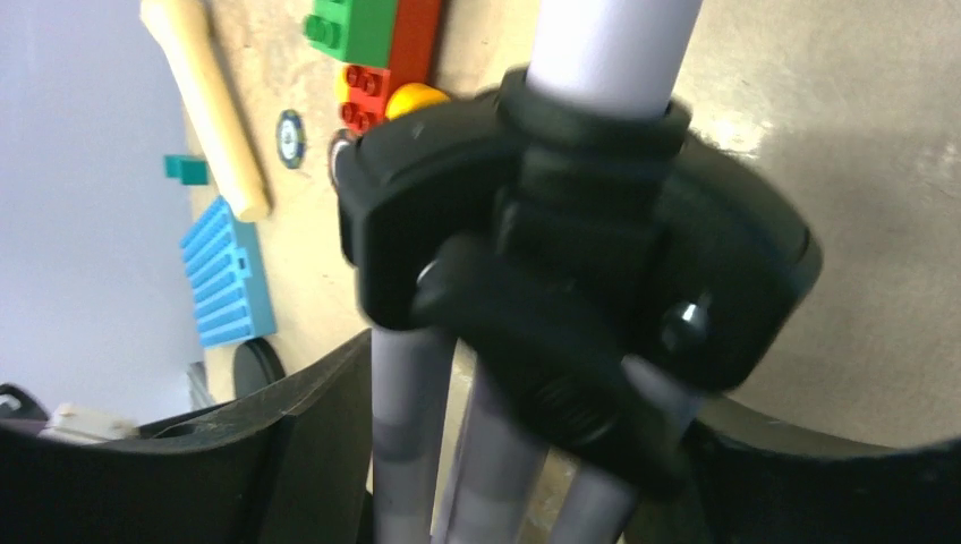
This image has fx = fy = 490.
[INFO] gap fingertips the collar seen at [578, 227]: 9.6 centimetres
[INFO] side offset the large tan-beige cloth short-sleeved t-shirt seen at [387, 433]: can't see any large tan-beige cloth short-sleeved t-shirt
